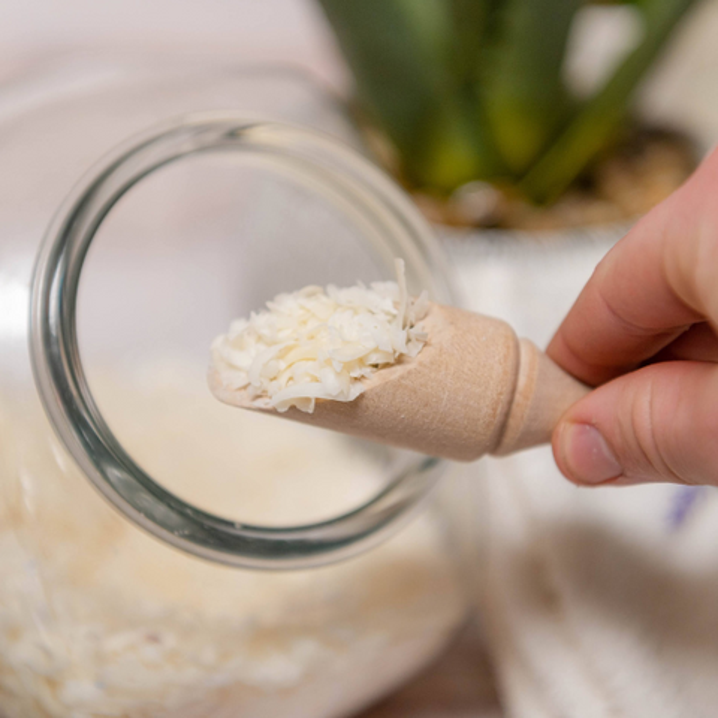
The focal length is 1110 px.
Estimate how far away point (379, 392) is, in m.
0.181
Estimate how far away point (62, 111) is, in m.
0.265
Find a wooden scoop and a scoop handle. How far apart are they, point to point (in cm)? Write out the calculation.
Wooden scoop: at (449, 392), depth ≈ 18.6 cm
Scoop handle: at (537, 401), depth ≈ 19.4 cm
Gap across the image ≈ 1.6 cm
Depth gap = 19.4 - 18.6 = 0.8 cm
Total distance = √(gap across the image² + depth gap²) = √(1.6² + 0.8²) = 1.8 cm
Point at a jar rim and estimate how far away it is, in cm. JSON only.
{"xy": [75, 386], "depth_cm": 19.6}
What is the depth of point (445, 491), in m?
0.245
